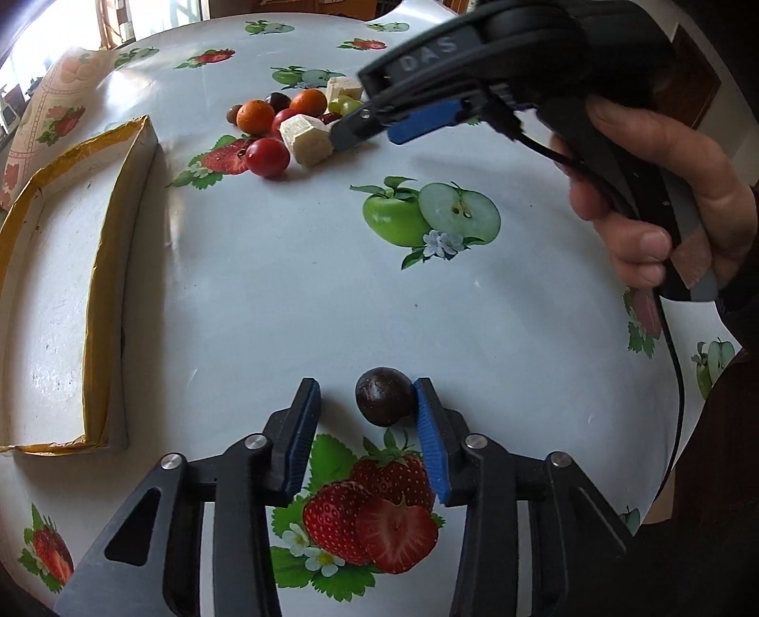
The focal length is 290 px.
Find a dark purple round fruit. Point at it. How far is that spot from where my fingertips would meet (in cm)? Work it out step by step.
Where the fingertips would meet: pixel (364, 387), depth: about 13.1 cm
Dark purple round fruit: pixel (385, 395), depth: about 11.2 cm
Forward = object depth - fingertip depth = 11.2 - 13.1 = -1.9 cm
Right of the fingertips: about 0.8 cm
Down from the fingertips: about -0.2 cm
Total distance = sqrt(forward^2 + right^2 + down^2) = sqrt((-1.9)^2 + 0.8^2 + (-0.2)^2) = 2.1 cm
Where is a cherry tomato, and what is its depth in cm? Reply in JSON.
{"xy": [256, 114], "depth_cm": 20.0}
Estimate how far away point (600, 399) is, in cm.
12.4
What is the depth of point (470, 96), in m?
0.087
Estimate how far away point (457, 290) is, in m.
0.152
